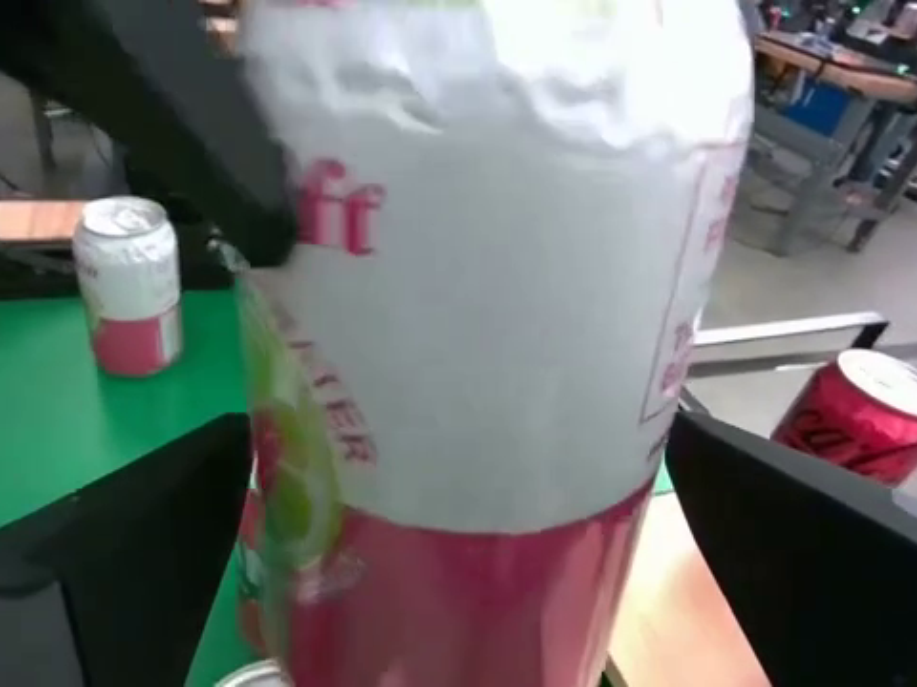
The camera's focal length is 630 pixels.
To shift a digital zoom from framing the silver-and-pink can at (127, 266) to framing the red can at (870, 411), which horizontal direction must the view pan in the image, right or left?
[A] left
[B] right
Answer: B
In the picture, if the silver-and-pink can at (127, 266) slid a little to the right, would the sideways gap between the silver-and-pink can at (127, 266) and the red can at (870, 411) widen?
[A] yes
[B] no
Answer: B
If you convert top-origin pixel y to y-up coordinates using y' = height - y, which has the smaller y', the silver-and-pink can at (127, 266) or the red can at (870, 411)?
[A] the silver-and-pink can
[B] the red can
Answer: B
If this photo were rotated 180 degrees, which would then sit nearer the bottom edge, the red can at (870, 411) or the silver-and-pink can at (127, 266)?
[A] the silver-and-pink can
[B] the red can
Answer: A
